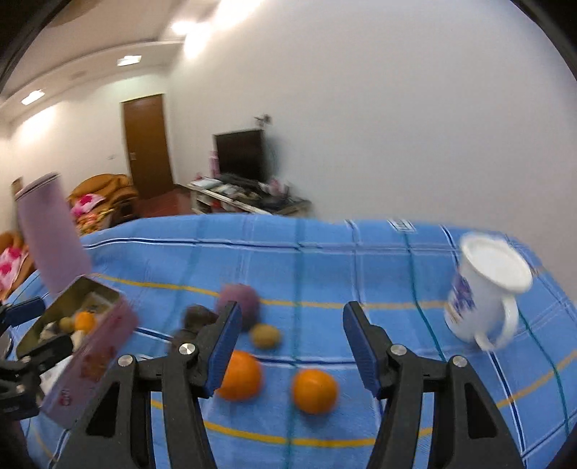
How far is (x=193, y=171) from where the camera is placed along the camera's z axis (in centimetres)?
302.8

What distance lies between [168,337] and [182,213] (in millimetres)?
2951

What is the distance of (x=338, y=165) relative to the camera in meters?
1.30

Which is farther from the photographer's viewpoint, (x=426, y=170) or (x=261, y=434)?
(x=426, y=170)

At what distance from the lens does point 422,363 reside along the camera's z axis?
0.214ft

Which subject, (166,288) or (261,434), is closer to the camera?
(261,434)

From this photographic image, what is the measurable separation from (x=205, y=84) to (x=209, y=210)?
5.285 feet

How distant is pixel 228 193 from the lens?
5.901 feet

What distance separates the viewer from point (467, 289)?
168 mm

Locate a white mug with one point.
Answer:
(483, 289)

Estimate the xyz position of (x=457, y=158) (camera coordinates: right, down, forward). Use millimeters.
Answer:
(788, -428, 771)

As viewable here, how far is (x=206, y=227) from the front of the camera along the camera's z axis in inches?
13.07

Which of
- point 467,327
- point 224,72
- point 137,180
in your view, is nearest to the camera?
point 467,327

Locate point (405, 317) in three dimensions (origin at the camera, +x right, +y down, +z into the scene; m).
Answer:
(0.134, 0.081, 0.229)

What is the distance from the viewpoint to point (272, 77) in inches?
52.39

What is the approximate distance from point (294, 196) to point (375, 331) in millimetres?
1649

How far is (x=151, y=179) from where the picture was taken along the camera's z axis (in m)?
3.50

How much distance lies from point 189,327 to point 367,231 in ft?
0.83
